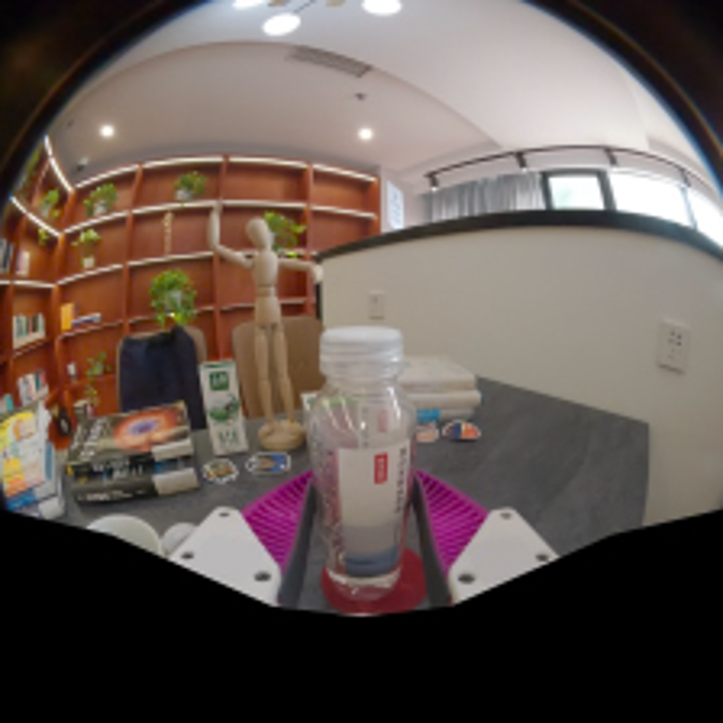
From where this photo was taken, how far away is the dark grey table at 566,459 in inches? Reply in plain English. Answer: In camera coordinates, the dark grey table at 566,459 has a depth of 12.1 inches.
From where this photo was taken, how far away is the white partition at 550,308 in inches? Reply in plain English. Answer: In camera coordinates, the white partition at 550,308 has a depth of 20.8 inches.
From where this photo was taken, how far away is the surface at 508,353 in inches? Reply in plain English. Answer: In camera coordinates, the surface at 508,353 has a depth of 25.2 inches.
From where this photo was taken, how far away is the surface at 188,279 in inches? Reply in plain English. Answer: In camera coordinates, the surface at 188,279 has a depth of 76.1 inches.
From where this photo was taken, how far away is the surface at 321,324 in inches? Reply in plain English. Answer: In camera coordinates, the surface at 321,324 has a depth of 44.0 inches.
